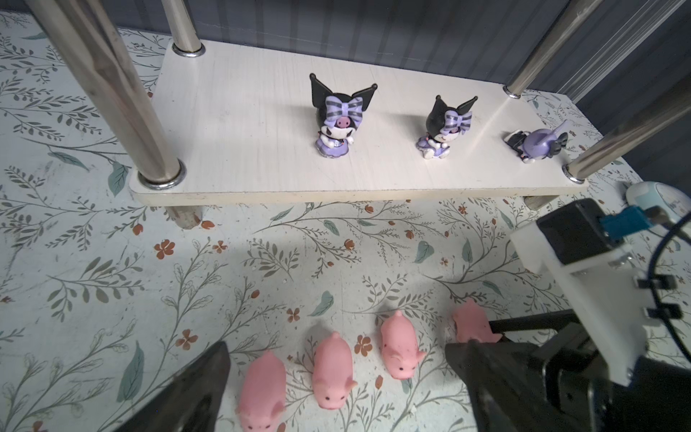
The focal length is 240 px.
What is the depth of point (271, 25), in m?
0.415
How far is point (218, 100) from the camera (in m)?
0.234
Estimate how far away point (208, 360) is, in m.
0.081
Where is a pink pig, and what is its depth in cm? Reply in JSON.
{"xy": [332, 377], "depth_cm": 18.1}
